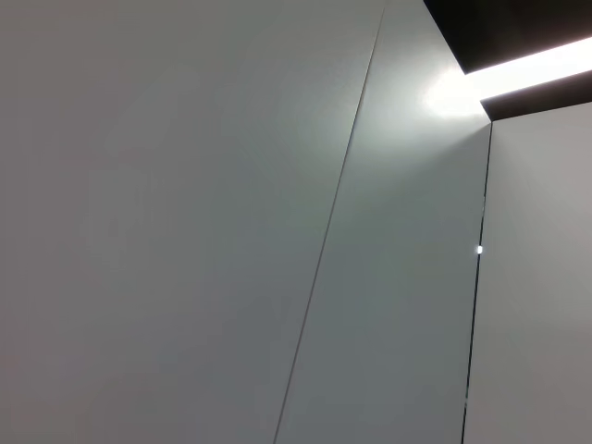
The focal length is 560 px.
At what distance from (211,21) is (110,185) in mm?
194

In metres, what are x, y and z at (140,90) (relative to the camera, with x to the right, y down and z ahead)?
(-0.117, -0.105, 0.443)

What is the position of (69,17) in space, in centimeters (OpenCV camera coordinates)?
(-15.7, -14.8, 40.6)

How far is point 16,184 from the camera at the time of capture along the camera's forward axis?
363mm

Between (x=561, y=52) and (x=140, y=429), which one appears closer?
(x=140, y=429)

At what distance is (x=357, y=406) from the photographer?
0.622m

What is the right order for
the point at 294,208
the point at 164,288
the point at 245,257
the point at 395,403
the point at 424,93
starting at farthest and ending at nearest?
1. the point at 424,93
2. the point at 395,403
3. the point at 294,208
4. the point at 245,257
5. the point at 164,288

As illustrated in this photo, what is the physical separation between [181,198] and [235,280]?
8.9cm

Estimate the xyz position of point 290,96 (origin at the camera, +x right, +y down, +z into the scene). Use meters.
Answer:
(0.001, -0.135, 0.592)

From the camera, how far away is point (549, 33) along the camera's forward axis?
263.5 cm

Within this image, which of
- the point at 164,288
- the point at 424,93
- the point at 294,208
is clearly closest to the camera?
the point at 164,288

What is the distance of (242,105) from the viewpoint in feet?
1.744

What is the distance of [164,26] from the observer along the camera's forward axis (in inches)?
18.49

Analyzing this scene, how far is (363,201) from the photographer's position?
2.254 ft

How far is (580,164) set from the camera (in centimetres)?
94.9

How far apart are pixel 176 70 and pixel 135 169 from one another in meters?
0.100

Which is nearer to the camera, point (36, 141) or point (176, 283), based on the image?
point (36, 141)

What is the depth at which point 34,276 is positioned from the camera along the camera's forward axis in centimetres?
36.4

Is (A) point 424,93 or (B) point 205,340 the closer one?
(B) point 205,340

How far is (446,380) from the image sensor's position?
0.803 m

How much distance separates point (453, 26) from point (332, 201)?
2345 millimetres

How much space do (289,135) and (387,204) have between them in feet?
0.681

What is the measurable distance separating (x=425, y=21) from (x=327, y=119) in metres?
0.370
